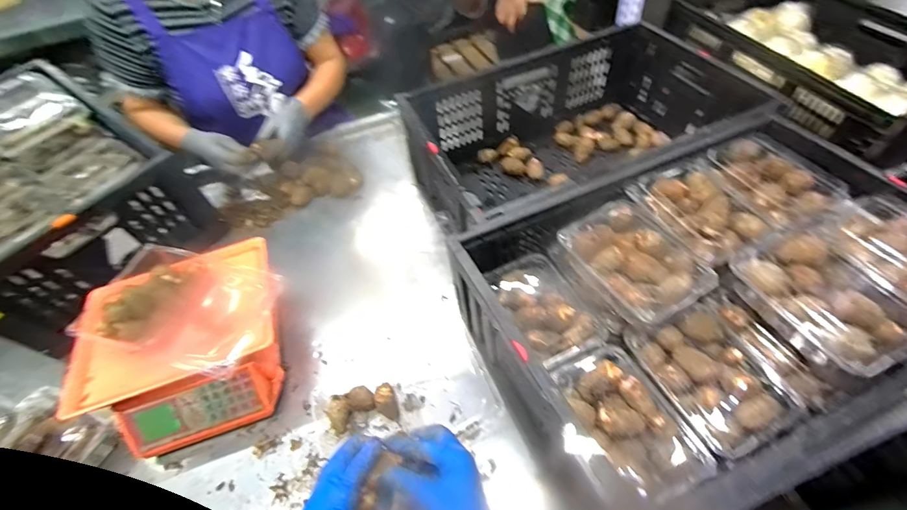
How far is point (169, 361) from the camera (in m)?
0.582
